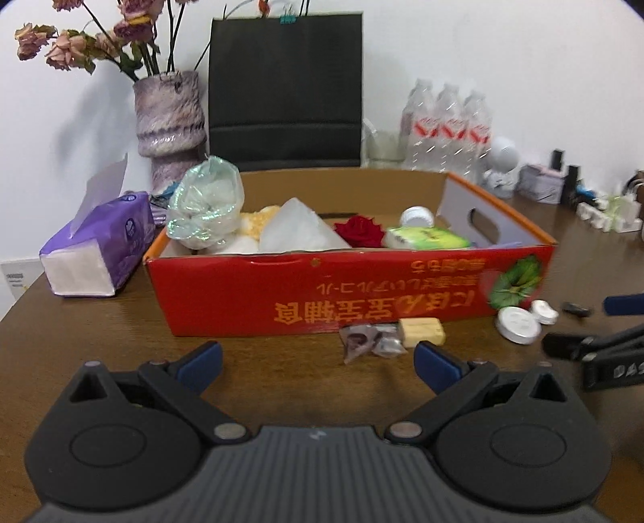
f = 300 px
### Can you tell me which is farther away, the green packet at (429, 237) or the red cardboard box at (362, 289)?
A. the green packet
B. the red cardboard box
A

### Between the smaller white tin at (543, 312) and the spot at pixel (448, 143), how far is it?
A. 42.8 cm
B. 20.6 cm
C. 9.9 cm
A

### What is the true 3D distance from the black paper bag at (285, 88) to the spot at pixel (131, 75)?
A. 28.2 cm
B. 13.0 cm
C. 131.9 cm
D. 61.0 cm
A

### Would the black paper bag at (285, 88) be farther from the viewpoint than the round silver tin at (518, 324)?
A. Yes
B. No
A

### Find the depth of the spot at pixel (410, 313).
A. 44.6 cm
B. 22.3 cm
B

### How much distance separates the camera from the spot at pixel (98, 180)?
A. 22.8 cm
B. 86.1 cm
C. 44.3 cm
A

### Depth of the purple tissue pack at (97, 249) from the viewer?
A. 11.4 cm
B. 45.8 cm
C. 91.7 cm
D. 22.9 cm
D

